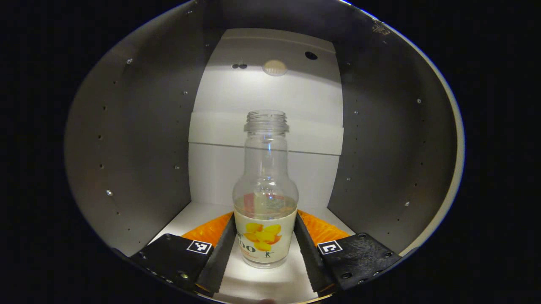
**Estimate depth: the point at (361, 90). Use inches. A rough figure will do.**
8 in.

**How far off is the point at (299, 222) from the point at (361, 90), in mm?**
292 mm.

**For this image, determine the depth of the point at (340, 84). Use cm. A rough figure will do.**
26 cm.

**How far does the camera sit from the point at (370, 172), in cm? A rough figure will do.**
19 cm.

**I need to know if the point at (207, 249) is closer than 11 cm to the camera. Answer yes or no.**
Yes.

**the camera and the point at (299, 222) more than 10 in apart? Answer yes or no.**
No.

